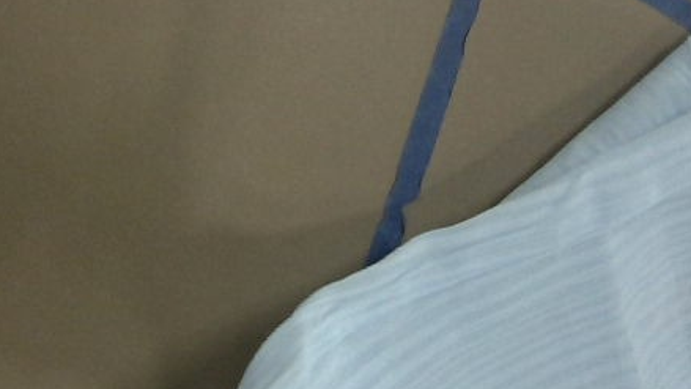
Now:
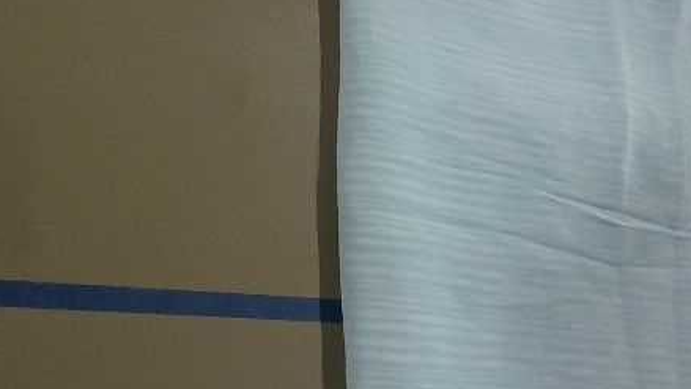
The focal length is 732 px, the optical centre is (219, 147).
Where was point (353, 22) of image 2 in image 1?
out of view
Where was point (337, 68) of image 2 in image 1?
out of view
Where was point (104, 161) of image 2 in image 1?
out of view
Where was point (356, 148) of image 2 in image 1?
out of view
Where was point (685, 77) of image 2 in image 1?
out of view
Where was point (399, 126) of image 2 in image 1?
out of view
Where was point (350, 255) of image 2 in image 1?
out of view
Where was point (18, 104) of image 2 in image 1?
out of view
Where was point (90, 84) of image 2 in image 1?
out of view
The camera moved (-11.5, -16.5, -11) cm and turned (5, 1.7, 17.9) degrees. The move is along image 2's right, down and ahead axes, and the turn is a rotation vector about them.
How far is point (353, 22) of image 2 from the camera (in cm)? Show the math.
Match in image 1: out of view, so can't triangulate
Depth by eye ≈ 34.9 cm
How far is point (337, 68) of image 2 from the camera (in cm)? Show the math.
Match in image 1: out of view, so can't triangulate
Depth by eye ≈ 34.1 cm
